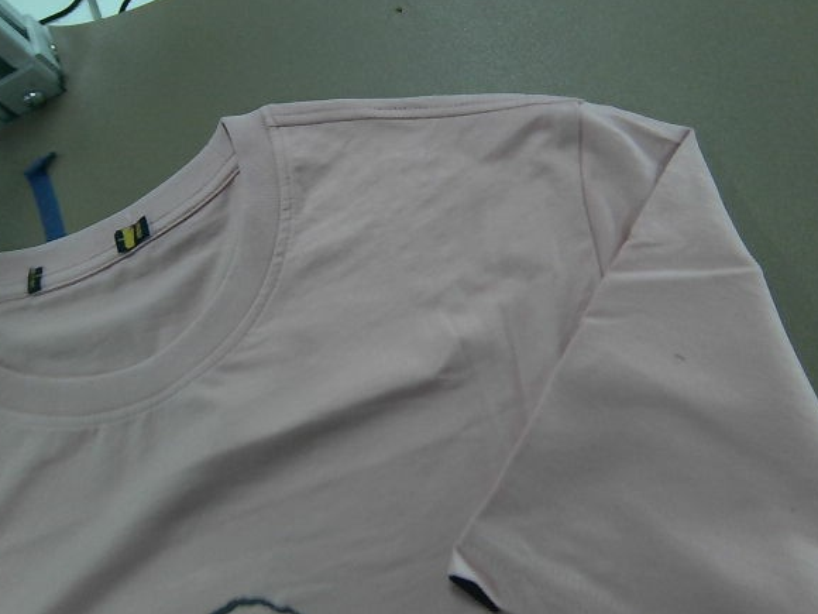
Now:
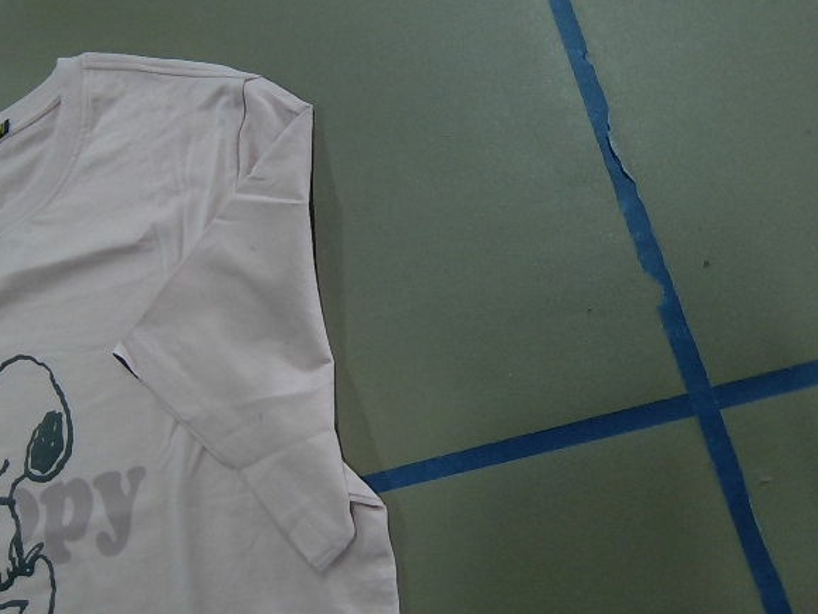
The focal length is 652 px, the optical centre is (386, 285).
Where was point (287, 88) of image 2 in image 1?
[632, 110]
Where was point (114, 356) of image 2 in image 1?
[452, 580]
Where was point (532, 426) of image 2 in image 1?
out of view
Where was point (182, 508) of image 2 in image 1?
out of view
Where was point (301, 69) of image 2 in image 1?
[648, 82]
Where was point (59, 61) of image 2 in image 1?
[225, 122]
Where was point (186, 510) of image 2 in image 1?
out of view
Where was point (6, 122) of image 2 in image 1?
[141, 220]
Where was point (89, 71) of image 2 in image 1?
[280, 129]
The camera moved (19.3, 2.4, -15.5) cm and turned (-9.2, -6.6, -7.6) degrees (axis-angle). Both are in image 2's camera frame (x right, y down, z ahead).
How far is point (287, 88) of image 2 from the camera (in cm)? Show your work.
In image 1: (632, 110)
Lens distortion: small
With the camera's turn undone = (632, 110) rotated by (9.2, 6.6, 7.6) degrees = (771, 23)
Shift in x = 771 - 287 = 484 px
Pixels from centre = 771 - 386 = 385 px
Depth = (focal length * move right - pixels from centre * move ahead) / shift = (652 * 19.3 - 385 * (-15.5)) / 484 = (12583.6 - (-5967.5)) / 484 = 18551.1 / 484 = 38.3 cm
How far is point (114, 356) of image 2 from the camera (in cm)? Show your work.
In image 1: (452, 580)
Lens distortion: small
With the camera's turn undone = (452, 580) rotated by (9.2, 6.6, 7.6) degrees = (491, 475)
Shift in x = 491 - 114 = 377 px
Pixels from centre = 491 - 386 = 105 px
Depth = (focal length * move right - pixels from centre * move ahead) / shift = (652 * 19.3 - 105 * (-15.5)) / 377 = (12583.6 - (-1627.5)) / 377 = 14211.1 / 377 = 37.7 cm
